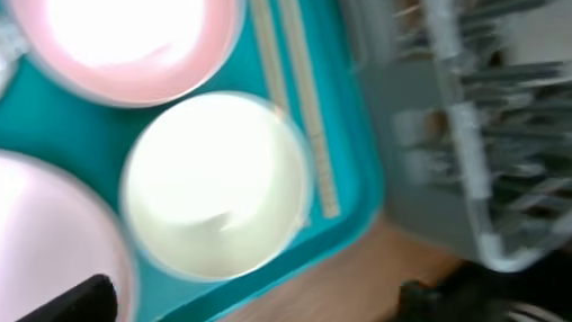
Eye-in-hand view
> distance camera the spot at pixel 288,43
11.1 inches
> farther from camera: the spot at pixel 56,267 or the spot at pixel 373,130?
the spot at pixel 373,130
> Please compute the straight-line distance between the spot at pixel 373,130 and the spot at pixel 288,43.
3.8 inches
